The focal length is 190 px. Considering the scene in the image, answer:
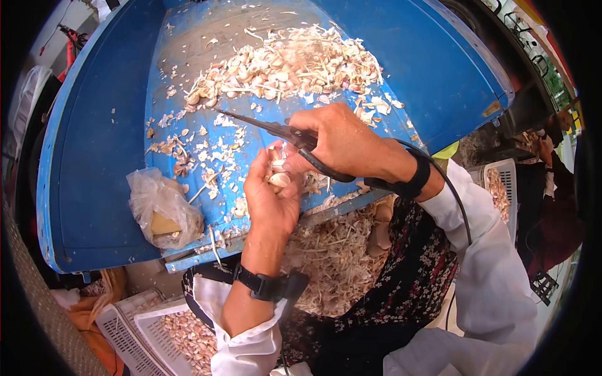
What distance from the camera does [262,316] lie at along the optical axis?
208 mm

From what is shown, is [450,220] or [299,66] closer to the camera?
[450,220]

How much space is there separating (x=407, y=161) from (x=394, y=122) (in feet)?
0.785

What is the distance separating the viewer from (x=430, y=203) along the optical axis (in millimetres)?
197

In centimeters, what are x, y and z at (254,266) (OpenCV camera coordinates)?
(-5.3, 11.2, 22.5)

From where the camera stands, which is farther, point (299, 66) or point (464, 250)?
point (299, 66)

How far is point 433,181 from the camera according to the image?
0.580ft

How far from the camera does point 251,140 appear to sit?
0.348 meters

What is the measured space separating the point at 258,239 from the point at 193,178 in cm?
19.4

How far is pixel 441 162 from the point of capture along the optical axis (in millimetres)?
721

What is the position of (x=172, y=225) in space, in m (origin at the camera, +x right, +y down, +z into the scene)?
(-0.210, 0.079, 0.274)

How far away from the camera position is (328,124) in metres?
0.185

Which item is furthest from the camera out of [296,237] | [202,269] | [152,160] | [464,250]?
[296,237]

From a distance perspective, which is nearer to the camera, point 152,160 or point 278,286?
point 278,286

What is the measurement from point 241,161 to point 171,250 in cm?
22.1

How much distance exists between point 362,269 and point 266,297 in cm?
46.3

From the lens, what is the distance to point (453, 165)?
0.613ft

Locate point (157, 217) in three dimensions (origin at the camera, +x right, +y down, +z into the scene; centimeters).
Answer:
(-23.0, 6.4, 25.6)

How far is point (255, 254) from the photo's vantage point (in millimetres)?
229

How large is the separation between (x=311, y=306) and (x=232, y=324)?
51.1 centimetres

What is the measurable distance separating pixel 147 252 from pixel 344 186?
0.378 meters

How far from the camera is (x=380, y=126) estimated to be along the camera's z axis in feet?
1.202

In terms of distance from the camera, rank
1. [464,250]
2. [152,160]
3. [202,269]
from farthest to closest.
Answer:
[152,160]
[202,269]
[464,250]
